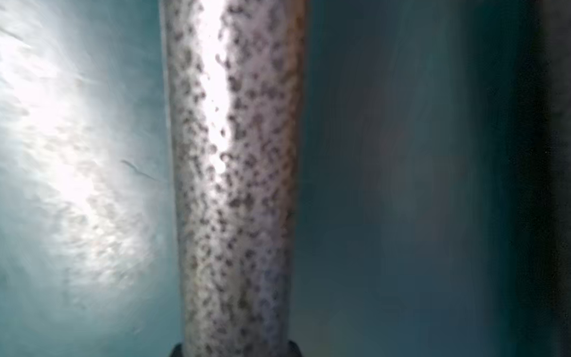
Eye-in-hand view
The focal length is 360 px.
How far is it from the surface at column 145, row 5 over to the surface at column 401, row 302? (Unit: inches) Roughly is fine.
Straight-line distance, the surface at column 145, row 5 to the surface at column 401, row 302: 5 inches.
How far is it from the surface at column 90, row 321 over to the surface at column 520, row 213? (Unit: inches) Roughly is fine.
Straight-line distance, the surface at column 90, row 321 to the surface at column 520, row 213: 6 inches.
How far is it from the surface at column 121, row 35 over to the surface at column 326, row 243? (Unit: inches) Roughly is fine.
Straight-line distance, the surface at column 121, row 35 to the surface at column 326, row 243: 3 inches.
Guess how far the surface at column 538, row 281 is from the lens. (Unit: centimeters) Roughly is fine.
The z-distance from the camera to the surface at column 538, row 281 is 14 centimeters.
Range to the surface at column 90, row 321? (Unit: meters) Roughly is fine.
Looking through the camera, the surface at column 90, row 321 is about 0.12 meters away.
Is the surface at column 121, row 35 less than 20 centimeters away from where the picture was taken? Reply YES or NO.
YES
